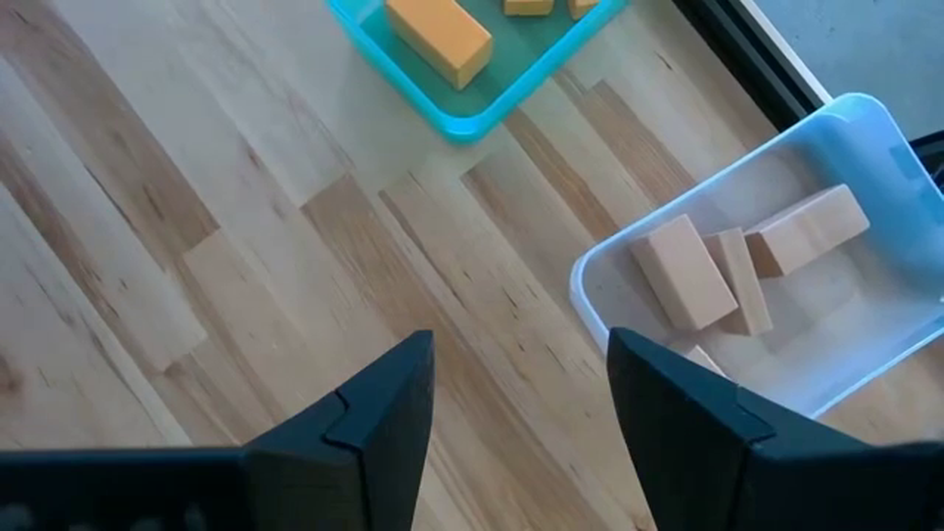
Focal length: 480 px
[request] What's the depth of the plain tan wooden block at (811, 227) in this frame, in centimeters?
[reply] The camera is 27.2 centimeters from the plain tan wooden block at (811, 227).
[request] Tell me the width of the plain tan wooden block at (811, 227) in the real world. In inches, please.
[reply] About 1.3 inches across.
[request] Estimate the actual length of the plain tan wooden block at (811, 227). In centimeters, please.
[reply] Around 6.6 centimeters, longest side.
